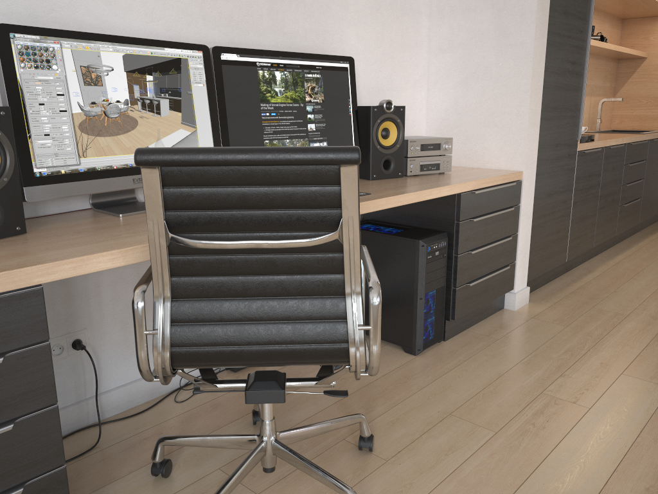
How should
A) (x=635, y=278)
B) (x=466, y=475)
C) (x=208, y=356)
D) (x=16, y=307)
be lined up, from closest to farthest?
(x=16, y=307)
(x=208, y=356)
(x=466, y=475)
(x=635, y=278)

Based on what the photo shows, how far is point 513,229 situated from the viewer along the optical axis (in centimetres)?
294

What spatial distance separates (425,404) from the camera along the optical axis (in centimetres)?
211

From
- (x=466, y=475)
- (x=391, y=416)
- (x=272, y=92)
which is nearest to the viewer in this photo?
(x=466, y=475)

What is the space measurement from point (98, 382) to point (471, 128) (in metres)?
2.21

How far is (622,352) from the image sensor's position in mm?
2546

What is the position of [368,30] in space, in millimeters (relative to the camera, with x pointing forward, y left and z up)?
(2763, -192, 1048)

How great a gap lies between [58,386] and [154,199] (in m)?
1.03

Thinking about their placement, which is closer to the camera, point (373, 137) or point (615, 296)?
point (373, 137)

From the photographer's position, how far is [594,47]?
440cm

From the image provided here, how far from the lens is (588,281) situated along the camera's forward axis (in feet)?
11.8

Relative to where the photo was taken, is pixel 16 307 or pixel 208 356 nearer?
pixel 16 307

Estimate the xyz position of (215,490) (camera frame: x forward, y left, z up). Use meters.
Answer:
(1.64, 0.33, -0.70)

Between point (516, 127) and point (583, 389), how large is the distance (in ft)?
4.42

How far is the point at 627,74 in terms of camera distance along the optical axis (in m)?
5.50

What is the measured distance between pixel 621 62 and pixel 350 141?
169 inches

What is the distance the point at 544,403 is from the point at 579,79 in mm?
2051

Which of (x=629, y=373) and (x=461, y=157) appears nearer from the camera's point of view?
(x=629, y=373)

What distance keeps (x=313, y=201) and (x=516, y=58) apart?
2040mm

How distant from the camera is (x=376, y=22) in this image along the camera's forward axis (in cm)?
280

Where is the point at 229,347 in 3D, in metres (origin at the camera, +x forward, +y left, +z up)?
(1.38, 0.24, -0.24)

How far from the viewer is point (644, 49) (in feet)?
17.6

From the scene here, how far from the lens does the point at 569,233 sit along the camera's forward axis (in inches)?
141
